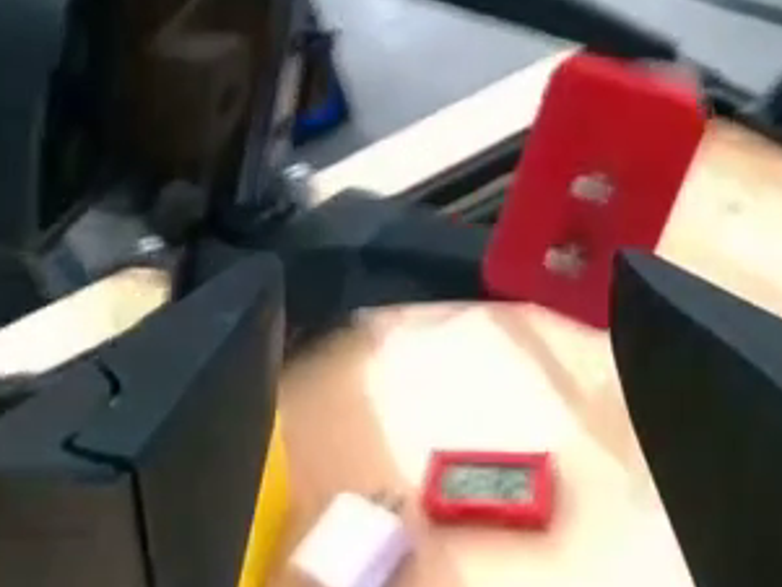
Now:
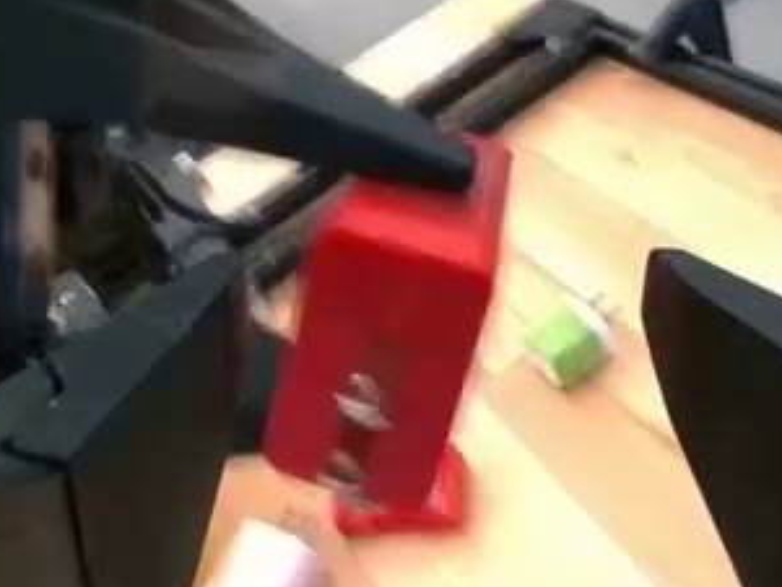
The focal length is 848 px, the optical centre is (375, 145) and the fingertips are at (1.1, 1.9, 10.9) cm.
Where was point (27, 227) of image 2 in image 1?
[280, 97]
